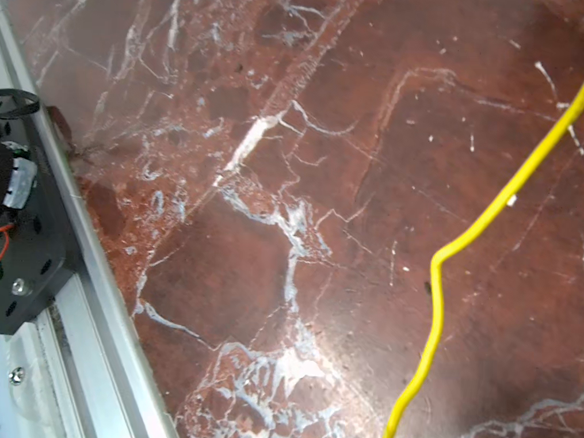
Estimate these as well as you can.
Query: Depth of the spot at pixel 125,12 from the viewer? Measure in cm. Answer in JSON.
Result: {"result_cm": 34.6}
Query: Compared to the spot at pixel 151,284, how much farther from the lens is the spot at pixel 0,179? Measure in cm. Answer in JSON.
Result: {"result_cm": 6.7}
Query: Measure how far the spot at pixel 151,284 and the spot at pixel 75,281 are from each other. Measure in cm. Answer in JSON.
Result: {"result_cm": 6.7}
Query: How far away does the spot at pixel 75,281 sit from the point where this was shot? Measure in cm. Answer in JSON.
Result: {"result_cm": 27.5}
Query: Please verify whether the lens is less than 75 cm from the spot at pixel 90,93. Answer in JSON.
Result: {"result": true}
Query: Say the depth of the spot at pixel 142,67. Measure in cm. Answer in JSON.
Result: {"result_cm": 31.0}
